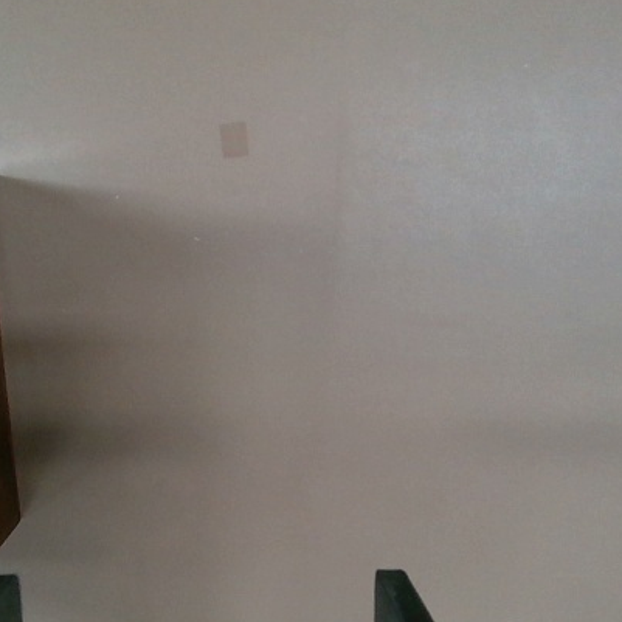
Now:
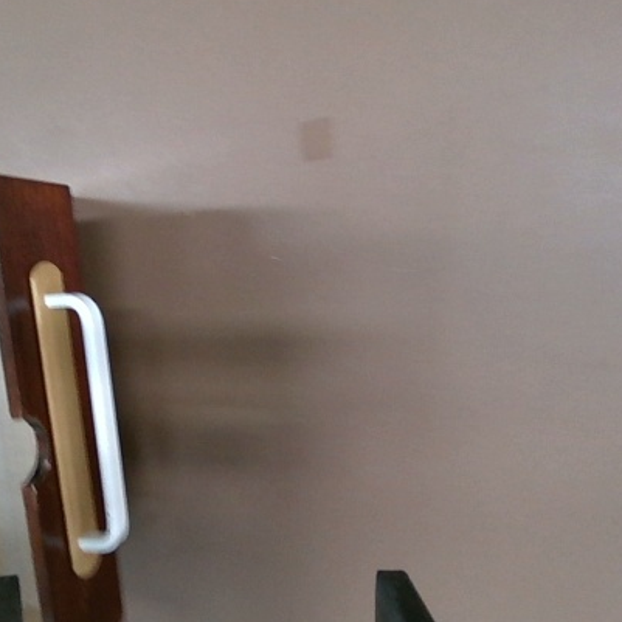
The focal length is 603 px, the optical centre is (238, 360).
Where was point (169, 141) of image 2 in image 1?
[100, 131]
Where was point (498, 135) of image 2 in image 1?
[373, 149]
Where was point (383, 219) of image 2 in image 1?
[288, 209]
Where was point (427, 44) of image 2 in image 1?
[322, 73]
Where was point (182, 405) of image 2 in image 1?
[108, 369]
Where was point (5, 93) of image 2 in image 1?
out of view
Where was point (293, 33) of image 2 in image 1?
[215, 50]
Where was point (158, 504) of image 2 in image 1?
[84, 462]
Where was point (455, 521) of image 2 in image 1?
[341, 448]
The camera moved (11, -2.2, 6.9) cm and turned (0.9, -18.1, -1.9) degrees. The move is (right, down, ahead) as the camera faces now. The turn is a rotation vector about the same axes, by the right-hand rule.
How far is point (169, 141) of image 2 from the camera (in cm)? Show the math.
Match in image 1: (100, 131)
Lens distortion: small
With the camera's turn undone = (100, 131) rotated by (-0.9, 18.1, 1.9) degrees = (300, 145)
Disparity in x = 300 - 169 = 131 px
Pixels from centre = 300 - 238 = 62 px
Depth = (focal length · move right - pixels from centre · move ahead) / disparity = (603 · 11 - 62 · 6.9) / 131 = (6633 - 427.8) / 131 = 6205.2 / 131 = 47.4 cm
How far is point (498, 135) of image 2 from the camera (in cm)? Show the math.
Match in image 1: (373, 149)
Lens distortion: small
With the camera's turn undone = (373, 149) rotated by (-0.9, 18.1, 1.9) degrees = (603, 140)
Disparity in x = 603 - 498 = 105 px
Pixels from centre = 603 - 238 = 365 px
Depth = (focal length · move right - pixels from centre · move ahead) / disparity = (603 · 11 - 365 · 6.9) / 105 = (6633 - 2518.5) / 105 = 4114.5 / 105 = 39.2 cm
